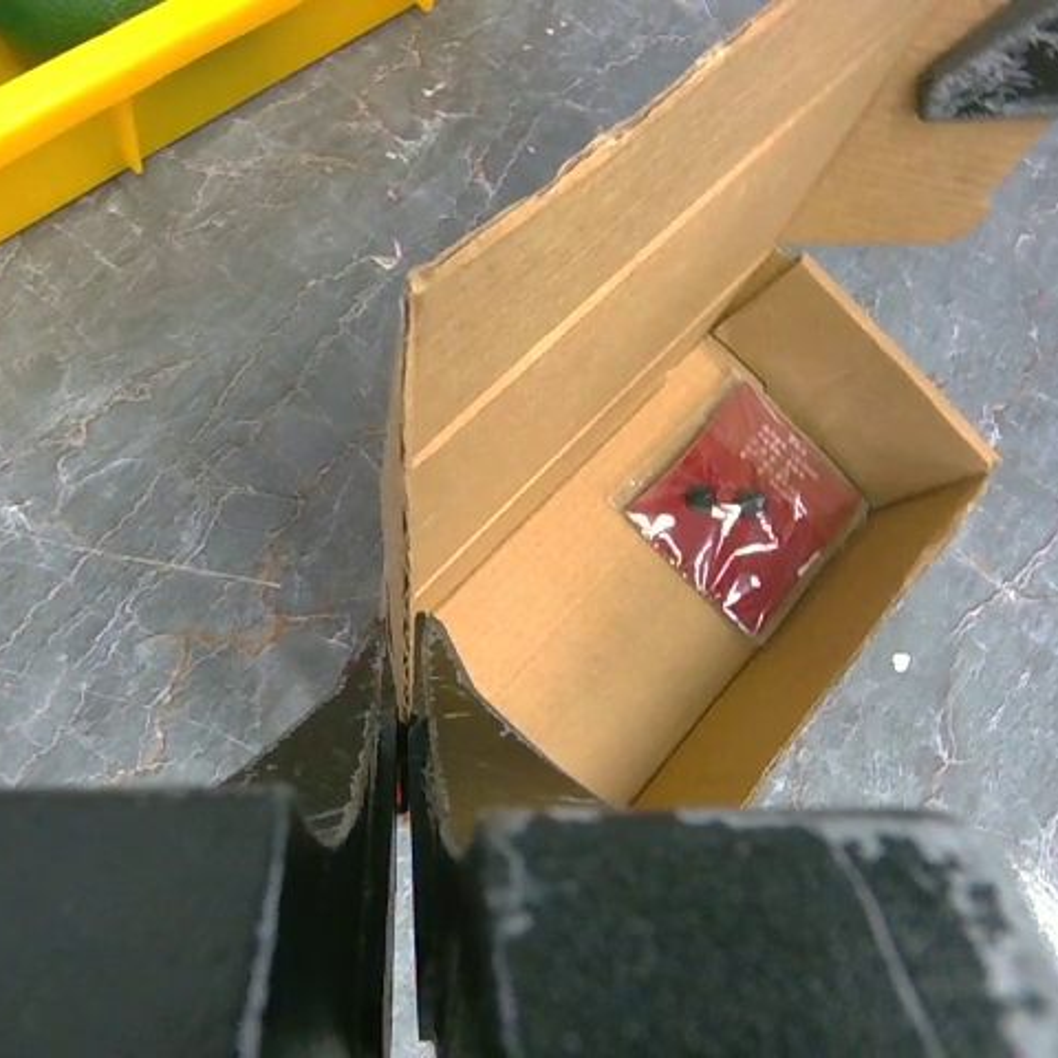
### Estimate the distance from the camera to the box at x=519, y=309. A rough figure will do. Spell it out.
twelve centimetres

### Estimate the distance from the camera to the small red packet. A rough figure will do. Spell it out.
thirty centimetres

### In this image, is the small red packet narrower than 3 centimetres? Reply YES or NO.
NO

